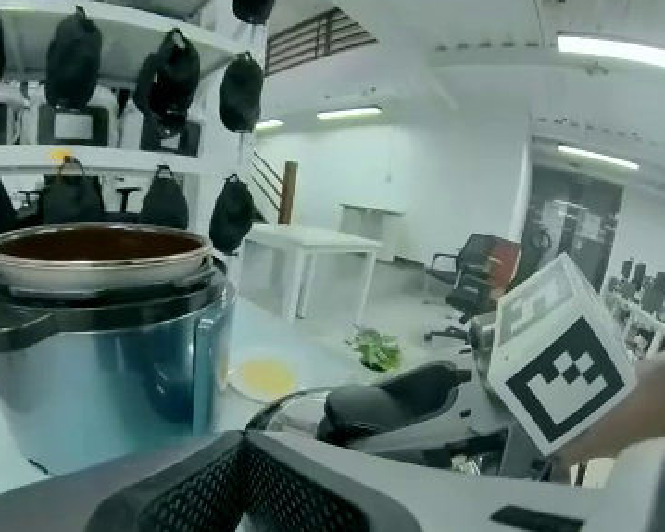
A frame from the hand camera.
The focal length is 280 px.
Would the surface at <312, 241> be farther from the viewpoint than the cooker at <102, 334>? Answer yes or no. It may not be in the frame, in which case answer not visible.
yes
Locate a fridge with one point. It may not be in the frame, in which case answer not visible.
not visible
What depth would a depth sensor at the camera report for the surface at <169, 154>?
70.7 cm
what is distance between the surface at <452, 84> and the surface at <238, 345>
424.5 cm
